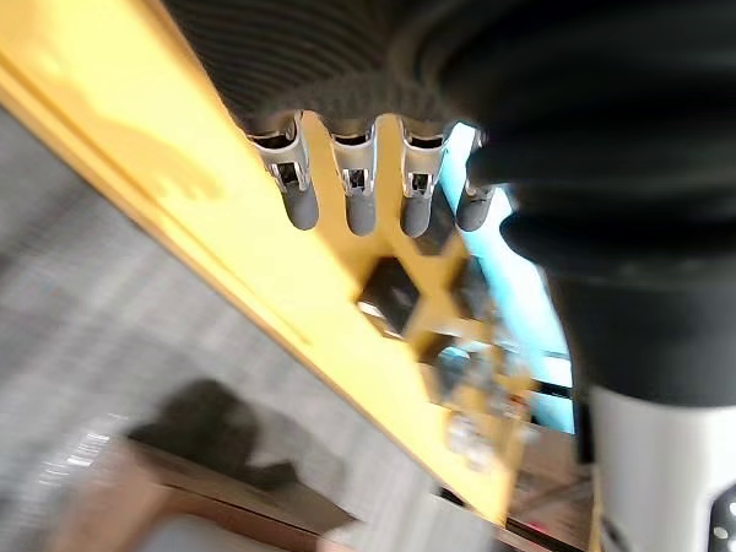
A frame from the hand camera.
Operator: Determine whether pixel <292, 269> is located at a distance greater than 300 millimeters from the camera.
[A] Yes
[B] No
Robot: A
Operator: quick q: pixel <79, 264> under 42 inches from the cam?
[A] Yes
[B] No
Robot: A
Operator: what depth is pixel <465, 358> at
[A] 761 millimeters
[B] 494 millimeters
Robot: A
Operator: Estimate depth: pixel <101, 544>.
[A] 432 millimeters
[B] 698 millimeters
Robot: A
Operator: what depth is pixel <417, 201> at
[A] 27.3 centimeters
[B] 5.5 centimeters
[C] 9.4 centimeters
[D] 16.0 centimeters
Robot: D
